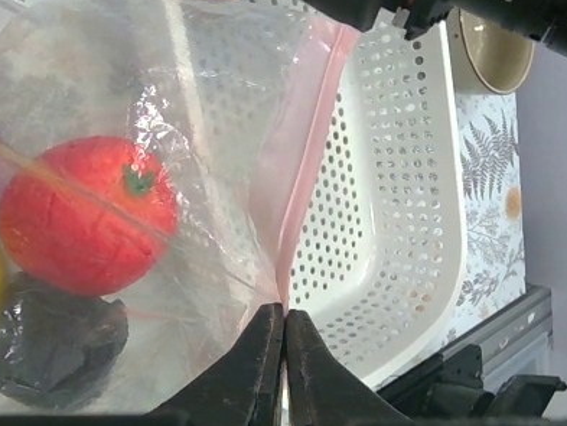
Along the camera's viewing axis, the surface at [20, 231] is 24.3cm out.
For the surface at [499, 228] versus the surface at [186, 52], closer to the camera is the surface at [186, 52].
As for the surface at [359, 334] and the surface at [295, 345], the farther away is the surface at [359, 334].
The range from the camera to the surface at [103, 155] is 25.4cm.
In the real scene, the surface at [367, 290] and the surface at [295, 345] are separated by 39.6cm, point to point.
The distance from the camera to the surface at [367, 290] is 49.9cm.
